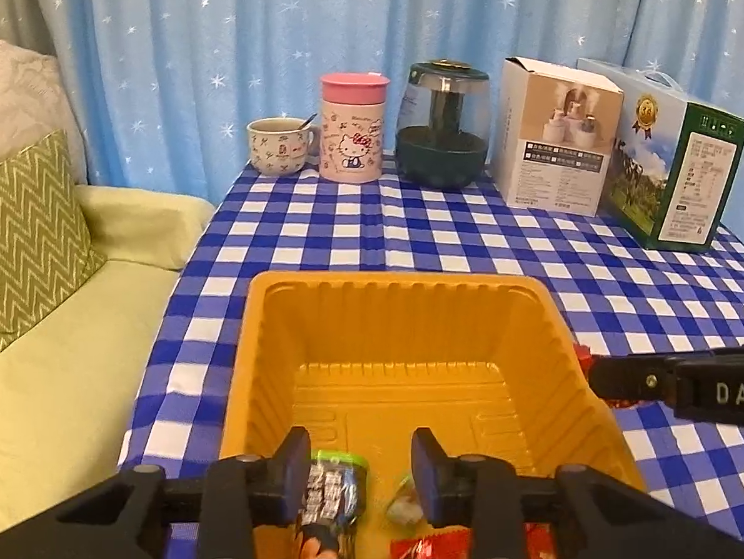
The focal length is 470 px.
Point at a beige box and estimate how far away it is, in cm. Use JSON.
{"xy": [558, 116], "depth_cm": 50.4}
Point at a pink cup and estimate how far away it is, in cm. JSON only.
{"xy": [352, 99], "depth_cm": 54.7}
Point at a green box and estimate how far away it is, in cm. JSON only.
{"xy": [676, 146], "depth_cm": 43.5}
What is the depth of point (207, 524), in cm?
7.1
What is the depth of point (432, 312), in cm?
33.6
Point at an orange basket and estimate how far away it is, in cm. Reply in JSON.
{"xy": [360, 358], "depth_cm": 35.0}
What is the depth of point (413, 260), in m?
0.462
